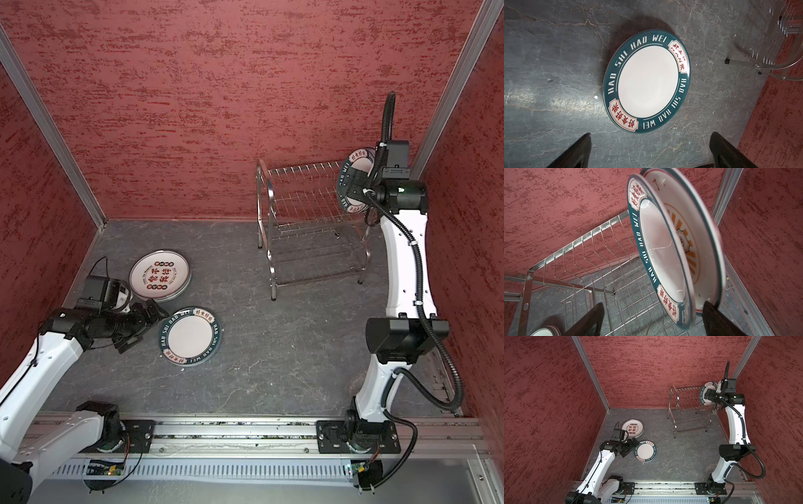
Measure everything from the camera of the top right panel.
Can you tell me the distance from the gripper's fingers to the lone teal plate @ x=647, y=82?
144 millimetres
